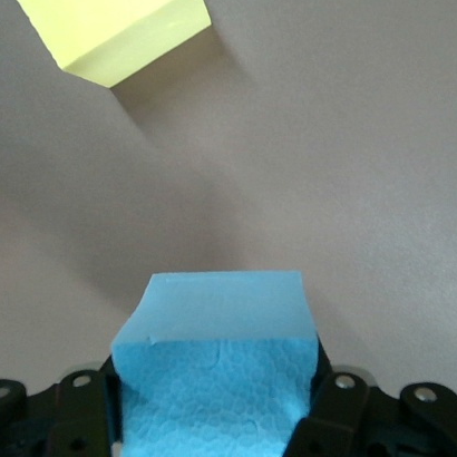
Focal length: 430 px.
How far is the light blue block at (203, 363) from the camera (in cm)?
12.0
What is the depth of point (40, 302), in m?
0.236
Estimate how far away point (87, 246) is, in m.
0.232
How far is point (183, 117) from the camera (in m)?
0.223
